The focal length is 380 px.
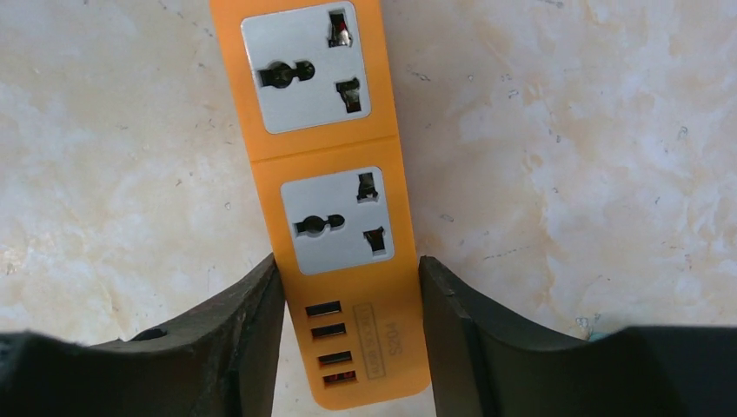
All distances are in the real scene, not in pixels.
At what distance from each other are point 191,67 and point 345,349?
4.97 inches

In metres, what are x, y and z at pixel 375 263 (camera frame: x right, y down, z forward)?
(0.002, 0.018, 0.131)

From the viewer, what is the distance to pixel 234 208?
0.162 m

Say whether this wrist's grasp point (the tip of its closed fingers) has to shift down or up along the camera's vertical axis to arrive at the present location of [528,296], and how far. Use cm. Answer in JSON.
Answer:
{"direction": "down", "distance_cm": 2.0}

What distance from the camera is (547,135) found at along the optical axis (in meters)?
0.160

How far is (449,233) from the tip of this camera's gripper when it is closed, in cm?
4.5

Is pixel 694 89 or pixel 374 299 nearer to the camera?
pixel 374 299

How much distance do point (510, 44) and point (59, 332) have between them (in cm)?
23.7

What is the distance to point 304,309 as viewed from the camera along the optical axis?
0.134 m

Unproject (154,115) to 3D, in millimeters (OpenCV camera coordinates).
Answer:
(-88, -39, 153)

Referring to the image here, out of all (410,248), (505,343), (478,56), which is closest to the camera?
(505,343)

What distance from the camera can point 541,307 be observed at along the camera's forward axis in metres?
0.176

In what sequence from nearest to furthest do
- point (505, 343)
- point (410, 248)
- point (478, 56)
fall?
point (505, 343) < point (410, 248) < point (478, 56)

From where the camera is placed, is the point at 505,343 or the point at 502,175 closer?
the point at 505,343

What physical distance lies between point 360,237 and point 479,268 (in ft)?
0.234

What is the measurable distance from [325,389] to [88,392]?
0.111 meters

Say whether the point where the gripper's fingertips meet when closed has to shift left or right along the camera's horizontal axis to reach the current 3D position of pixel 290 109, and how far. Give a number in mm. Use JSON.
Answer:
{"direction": "left", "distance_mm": 20}

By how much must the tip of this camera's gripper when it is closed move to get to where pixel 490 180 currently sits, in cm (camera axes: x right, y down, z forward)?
(5.7, -3.4, 1.4)

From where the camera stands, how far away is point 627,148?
0.162 metres

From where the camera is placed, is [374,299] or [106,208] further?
[106,208]

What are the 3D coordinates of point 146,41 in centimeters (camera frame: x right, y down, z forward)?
(-8.8, -6.7, 14.7)

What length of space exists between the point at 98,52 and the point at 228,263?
99 mm

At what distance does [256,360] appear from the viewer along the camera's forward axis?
10.2 centimetres

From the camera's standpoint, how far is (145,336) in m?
0.073

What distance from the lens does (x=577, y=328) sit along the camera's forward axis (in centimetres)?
17.9

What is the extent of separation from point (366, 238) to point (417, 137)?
0.054 m

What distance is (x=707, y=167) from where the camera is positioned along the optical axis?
6.48 inches
